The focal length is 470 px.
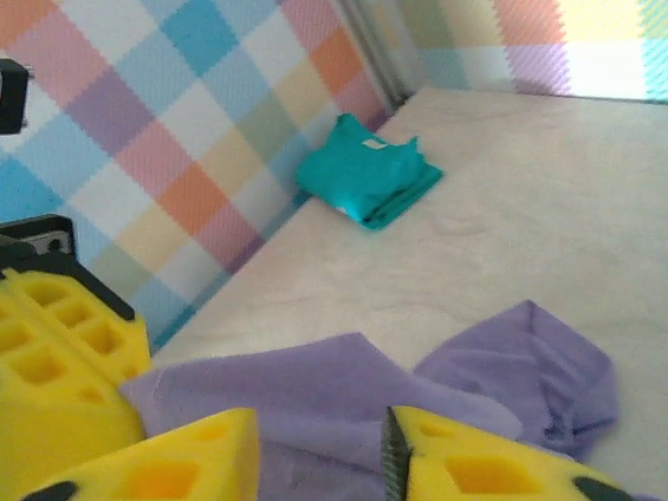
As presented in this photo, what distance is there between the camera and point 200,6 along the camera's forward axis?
25.75 inches

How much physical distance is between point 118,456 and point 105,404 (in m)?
0.047

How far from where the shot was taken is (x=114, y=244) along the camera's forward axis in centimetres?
68.2

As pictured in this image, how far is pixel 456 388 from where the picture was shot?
16.61 inches

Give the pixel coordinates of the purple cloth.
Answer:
(331, 379)

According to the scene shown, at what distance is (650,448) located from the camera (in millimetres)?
345

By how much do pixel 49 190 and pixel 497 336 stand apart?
58.8 centimetres

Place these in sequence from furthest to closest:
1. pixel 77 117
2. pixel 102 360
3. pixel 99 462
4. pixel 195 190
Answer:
pixel 195 190, pixel 77 117, pixel 102 360, pixel 99 462

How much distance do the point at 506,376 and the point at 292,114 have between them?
55.7 cm

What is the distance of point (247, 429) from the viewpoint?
86 millimetres

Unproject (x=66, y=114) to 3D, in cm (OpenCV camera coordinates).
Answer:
(-35.2, -18.0, 59.6)

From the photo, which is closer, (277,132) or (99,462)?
(99,462)

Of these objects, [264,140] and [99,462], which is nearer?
[99,462]

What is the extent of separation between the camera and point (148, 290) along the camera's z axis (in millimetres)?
737

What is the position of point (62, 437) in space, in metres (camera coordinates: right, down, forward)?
(-0.064, 0.044, 0.106)

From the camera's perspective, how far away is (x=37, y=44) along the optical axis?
0.556 meters

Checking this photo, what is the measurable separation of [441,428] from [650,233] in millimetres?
472

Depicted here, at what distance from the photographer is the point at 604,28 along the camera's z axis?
21.21 inches
